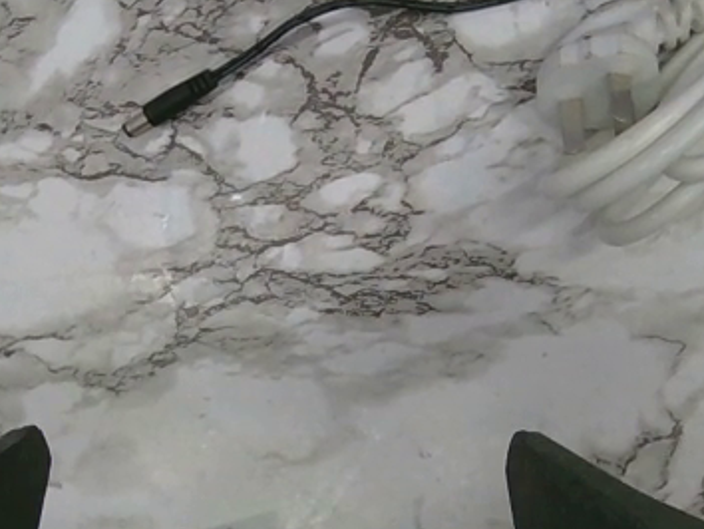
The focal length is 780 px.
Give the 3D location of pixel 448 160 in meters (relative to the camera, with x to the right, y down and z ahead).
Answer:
(0.031, -0.034, 0.264)

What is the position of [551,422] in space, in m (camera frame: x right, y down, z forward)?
(0.068, 0.054, 0.266)

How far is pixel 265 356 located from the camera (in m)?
0.27

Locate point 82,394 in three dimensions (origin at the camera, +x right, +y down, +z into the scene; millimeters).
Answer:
(-98, 47, 274)

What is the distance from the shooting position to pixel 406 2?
261 mm

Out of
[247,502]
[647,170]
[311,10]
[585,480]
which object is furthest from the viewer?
[247,502]

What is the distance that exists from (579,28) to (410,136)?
6.0cm

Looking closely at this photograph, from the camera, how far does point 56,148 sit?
10.62 inches

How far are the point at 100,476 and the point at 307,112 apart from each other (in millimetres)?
149

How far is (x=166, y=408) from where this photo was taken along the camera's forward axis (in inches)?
10.74

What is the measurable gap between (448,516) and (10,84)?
214mm

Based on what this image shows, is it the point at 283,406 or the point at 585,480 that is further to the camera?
the point at 283,406

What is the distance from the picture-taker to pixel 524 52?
0.26m

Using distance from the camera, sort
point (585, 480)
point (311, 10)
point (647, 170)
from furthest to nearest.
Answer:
point (311, 10) → point (647, 170) → point (585, 480)

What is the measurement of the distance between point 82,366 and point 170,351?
3.3 cm

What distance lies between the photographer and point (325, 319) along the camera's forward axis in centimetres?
26.8

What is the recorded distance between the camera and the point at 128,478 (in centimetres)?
27.5

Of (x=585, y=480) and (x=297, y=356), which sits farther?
(x=297, y=356)

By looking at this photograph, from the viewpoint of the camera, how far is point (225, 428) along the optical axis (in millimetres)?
272

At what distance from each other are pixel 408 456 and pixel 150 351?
0.10 m

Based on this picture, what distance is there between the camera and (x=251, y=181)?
26.7 cm

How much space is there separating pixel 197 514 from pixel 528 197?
16.0 cm
